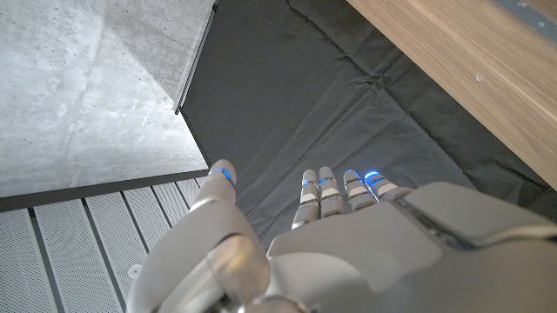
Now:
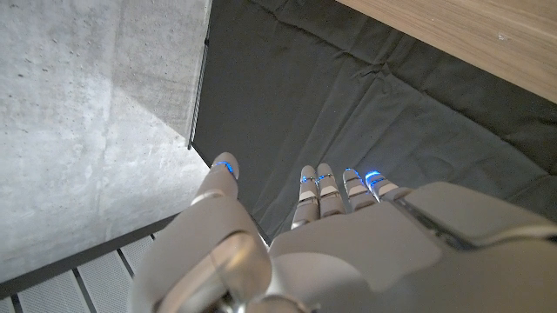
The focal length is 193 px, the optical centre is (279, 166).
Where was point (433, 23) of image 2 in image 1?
[427, 49]
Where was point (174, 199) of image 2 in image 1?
[152, 161]
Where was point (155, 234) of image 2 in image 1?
[125, 192]
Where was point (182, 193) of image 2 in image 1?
[161, 157]
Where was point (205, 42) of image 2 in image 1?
[213, 7]
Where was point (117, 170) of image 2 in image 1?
[94, 117]
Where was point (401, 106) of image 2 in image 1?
[386, 121]
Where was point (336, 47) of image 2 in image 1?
[339, 49]
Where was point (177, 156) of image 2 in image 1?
[163, 118]
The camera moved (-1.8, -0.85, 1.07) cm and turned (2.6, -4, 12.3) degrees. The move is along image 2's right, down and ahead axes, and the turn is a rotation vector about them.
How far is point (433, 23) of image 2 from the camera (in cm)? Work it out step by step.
Same point in image 1: (427, 49)
Lens distortion: small, but non-square pixels can throw off triangulation
Depth ≈ 32.5 cm
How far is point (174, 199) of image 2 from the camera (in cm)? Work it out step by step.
Same point in image 1: (152, 161)
Lens distortion: small
With the camera's turn undone = (152, 161) rotated by (-2.6, 4, -12.3) degrees = (173, 194)
Shift in y = 194 - 199 = -5 px, too small to triangulate
Depth ≈ 148.8 cm
